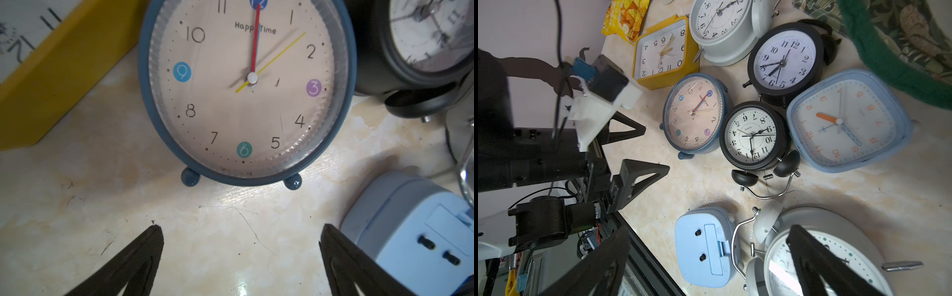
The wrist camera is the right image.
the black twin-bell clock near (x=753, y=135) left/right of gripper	right
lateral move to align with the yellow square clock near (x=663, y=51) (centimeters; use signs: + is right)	-9.8
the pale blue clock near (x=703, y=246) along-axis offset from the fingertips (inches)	3.3
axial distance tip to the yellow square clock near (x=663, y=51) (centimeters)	32.3
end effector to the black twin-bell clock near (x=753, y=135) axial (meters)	0.131
